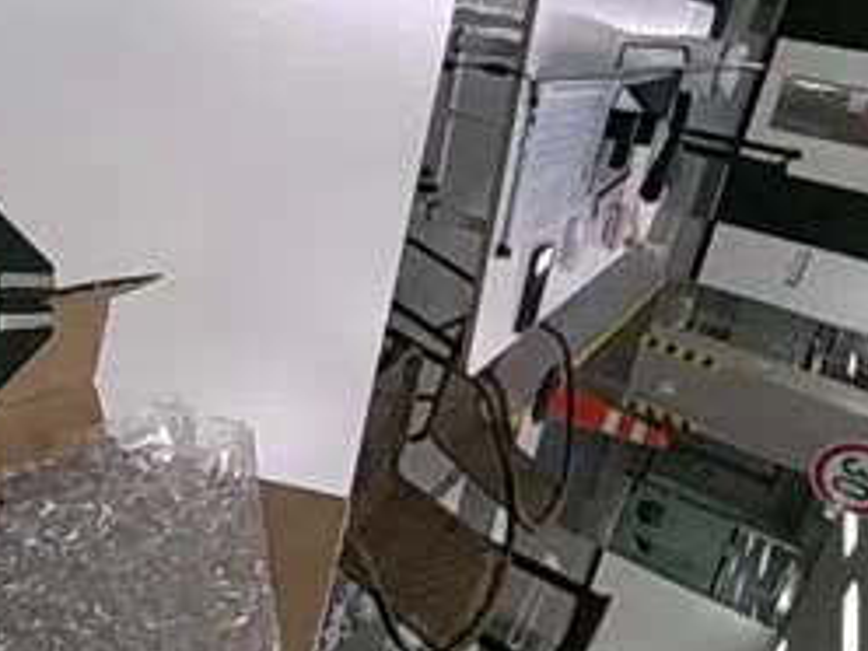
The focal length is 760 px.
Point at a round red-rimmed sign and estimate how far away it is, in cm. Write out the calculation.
Position in the image: (859, 474)
Endpoints: (859, 442), (859, 516)
Apparent size = 516 − 442 = 74 px
Real size ≈ 43.2 cm
Depth = focal length × real size / apparent size = 760 × 43.2 / 74 = 443.7 cm
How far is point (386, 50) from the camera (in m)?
0.473
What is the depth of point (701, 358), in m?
7.601
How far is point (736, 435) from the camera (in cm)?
749.7
